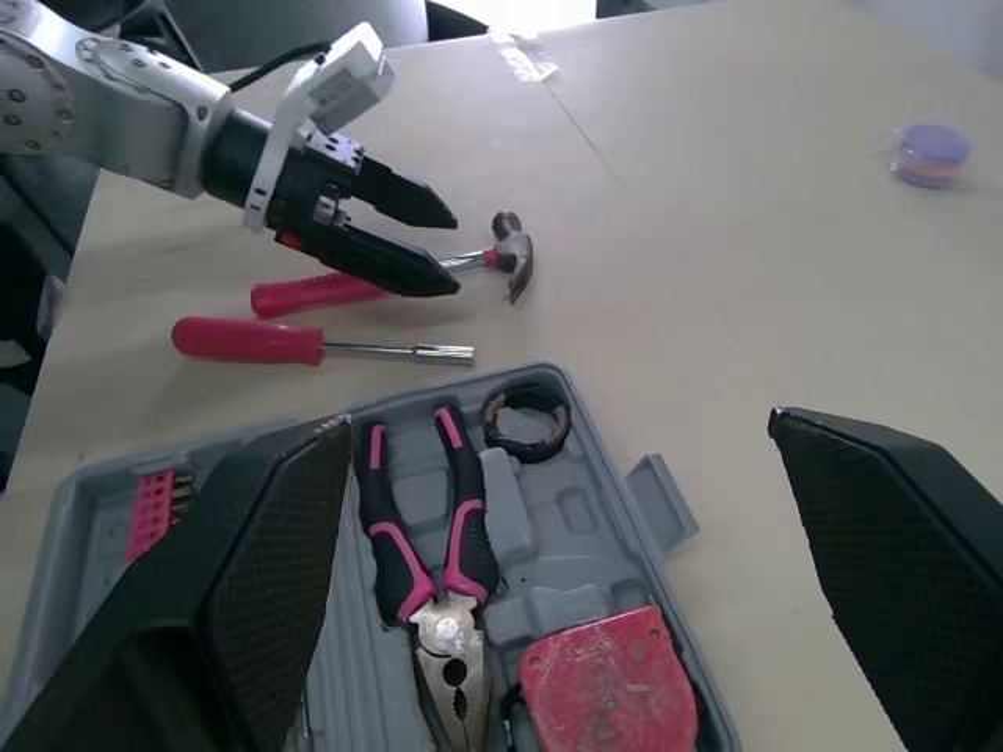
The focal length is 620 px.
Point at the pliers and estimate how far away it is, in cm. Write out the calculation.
Position in the image: (450, 650)
Opposite edges: (375, 592), (499, 572)
Span in the image = sqrt((499 - 375)**2 + (592 - 572)**2) = 126 px
Actual span ~ 5.0 cm
Distance from the camera = focal length * actual span / span in the image = 620 * 5.0 / 126 = 24.6 cm
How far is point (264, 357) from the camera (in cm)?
35.9
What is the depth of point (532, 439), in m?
0.298
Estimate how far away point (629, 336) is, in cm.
38.0
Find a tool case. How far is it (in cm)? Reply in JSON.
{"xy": [583, 539], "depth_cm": 26.6}
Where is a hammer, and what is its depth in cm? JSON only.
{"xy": [276, 298], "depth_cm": 38.8}
